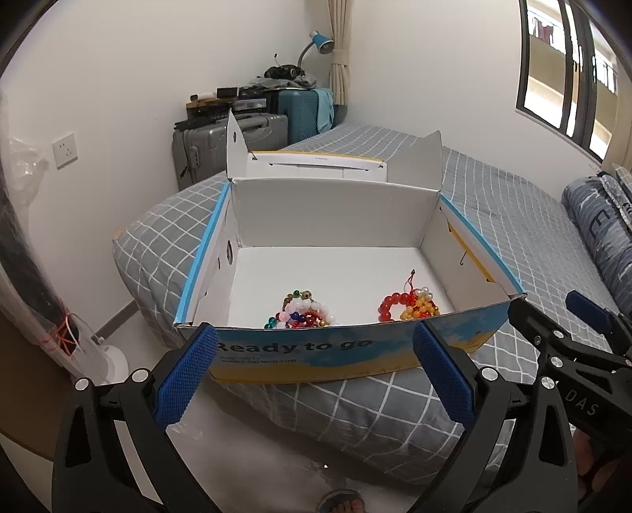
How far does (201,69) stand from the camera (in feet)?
2.21

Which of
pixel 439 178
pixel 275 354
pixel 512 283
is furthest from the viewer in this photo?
pixel 439 178

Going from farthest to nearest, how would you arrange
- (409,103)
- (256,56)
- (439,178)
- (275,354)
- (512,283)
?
(409,103), (256,56), (439,178), (512,283), (275,354)

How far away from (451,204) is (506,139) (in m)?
1.14

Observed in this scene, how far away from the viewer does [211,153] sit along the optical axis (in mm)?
685

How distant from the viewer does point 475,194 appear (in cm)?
77.1

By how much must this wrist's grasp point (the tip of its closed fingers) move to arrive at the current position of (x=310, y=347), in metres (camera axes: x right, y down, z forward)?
(-0.003, 0.032, 0.046)

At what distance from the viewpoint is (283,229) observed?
37.6cm

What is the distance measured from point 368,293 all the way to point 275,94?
3.350 feet

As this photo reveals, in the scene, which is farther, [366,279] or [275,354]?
[366,279]

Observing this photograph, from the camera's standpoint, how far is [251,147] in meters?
0.83

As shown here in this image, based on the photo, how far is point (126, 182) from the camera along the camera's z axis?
2.160ft

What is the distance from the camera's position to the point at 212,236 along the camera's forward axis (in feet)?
0.75

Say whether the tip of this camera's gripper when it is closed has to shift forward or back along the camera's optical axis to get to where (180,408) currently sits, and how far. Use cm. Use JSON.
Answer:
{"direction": "back", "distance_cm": 6.4}

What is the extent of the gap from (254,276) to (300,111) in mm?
943

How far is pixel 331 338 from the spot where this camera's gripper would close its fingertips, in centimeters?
4.7

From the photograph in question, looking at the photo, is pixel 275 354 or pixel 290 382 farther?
pixel 290 382

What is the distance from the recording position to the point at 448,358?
77mm

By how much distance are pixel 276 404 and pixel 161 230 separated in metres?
0.37

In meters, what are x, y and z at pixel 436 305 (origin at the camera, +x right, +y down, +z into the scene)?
(0.181, 0.068, 0.325)

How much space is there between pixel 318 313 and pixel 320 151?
79.5 cm

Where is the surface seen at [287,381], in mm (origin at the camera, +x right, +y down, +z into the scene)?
(-28, 124, 225)

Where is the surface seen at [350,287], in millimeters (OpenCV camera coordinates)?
(51, 40, 342)

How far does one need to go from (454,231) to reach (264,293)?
0.29 m

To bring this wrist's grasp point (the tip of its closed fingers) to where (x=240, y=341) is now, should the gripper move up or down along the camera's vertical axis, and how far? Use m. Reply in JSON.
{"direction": "down", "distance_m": 0.024}

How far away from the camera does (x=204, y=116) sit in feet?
2.35
